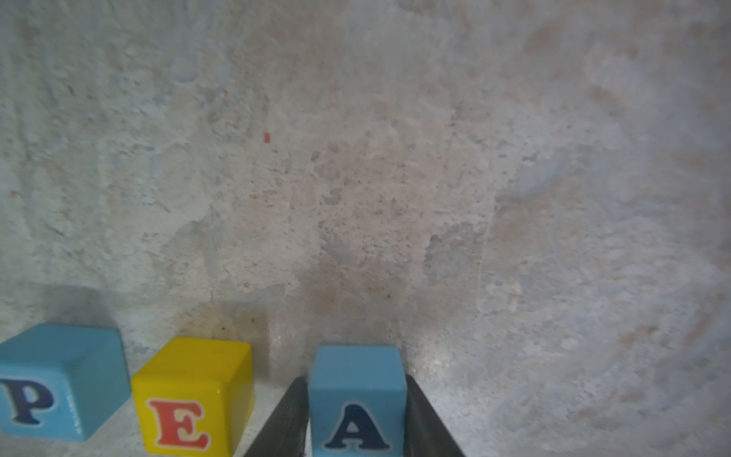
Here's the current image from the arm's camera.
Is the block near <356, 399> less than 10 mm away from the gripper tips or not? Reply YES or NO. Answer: NO.
